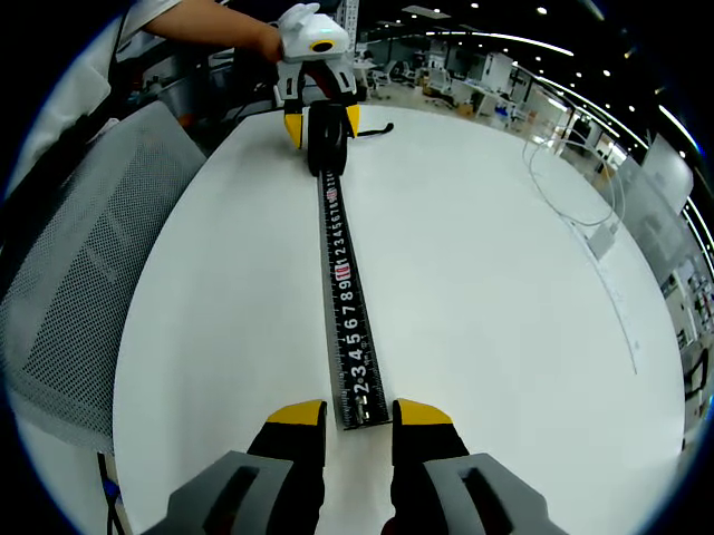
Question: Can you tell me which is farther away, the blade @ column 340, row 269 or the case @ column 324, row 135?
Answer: case

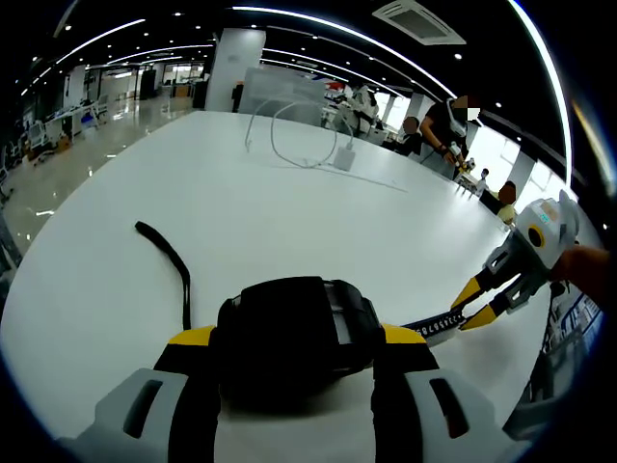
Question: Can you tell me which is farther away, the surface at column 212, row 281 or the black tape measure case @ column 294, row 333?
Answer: surface at column 212, row 281

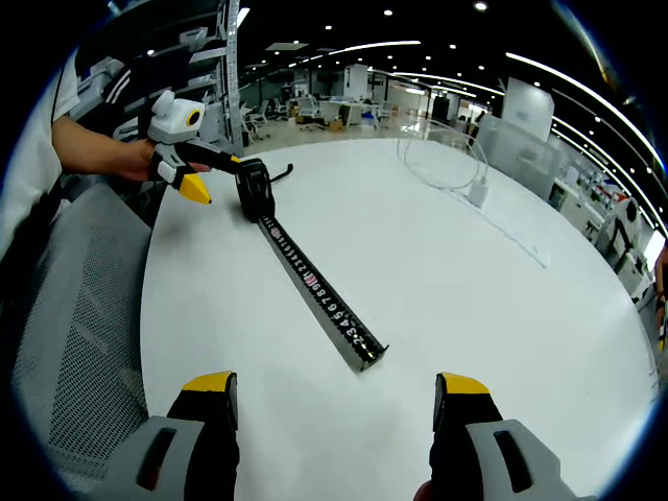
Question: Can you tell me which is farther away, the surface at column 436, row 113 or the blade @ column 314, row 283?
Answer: surface at column 436, row 113

